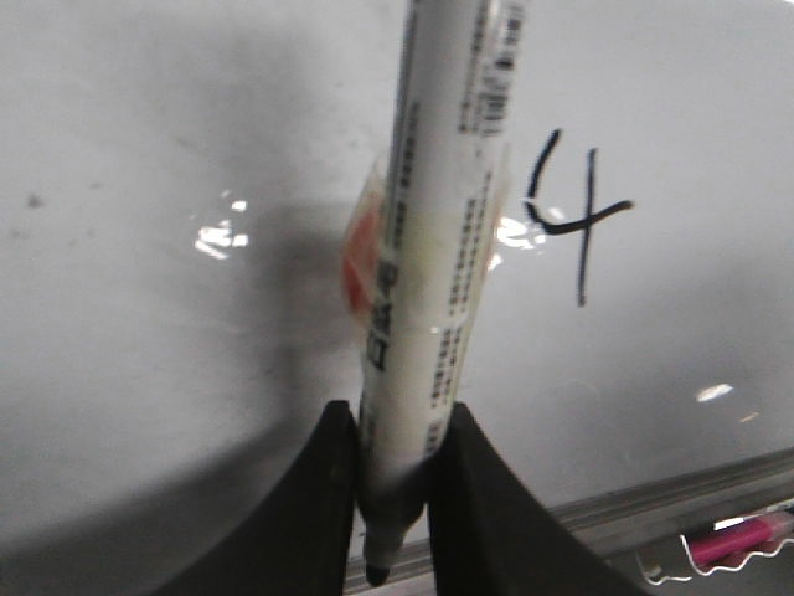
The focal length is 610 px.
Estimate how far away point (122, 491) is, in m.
0.123
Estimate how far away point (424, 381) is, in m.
0.100
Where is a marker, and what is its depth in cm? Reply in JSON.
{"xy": [444, 180], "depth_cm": 8.5}
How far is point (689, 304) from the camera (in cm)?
19.5
